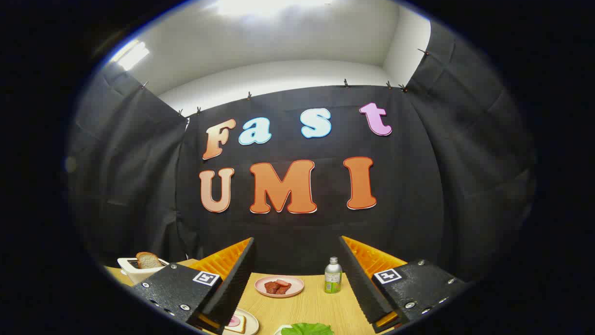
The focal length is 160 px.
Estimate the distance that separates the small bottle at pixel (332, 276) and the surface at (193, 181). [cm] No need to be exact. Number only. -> 117
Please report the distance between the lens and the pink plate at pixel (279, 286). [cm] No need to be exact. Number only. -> 45
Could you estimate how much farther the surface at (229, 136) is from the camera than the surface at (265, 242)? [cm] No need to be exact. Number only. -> 36
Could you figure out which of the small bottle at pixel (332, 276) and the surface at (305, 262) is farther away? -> surface at (305, 262)
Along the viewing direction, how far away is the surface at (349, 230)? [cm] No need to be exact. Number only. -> 74
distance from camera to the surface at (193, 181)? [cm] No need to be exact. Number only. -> 105
